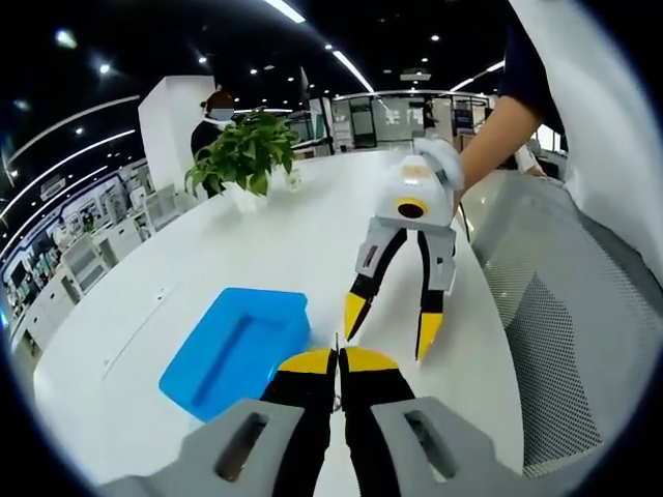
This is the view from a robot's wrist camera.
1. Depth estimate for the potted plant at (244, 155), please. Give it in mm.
554 millimeters
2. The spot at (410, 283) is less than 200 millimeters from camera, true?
no
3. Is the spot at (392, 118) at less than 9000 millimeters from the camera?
yes
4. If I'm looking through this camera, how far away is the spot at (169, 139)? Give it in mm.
2108 millimeters
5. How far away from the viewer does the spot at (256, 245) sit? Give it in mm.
479 millimeters
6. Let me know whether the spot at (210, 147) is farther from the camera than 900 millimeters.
no
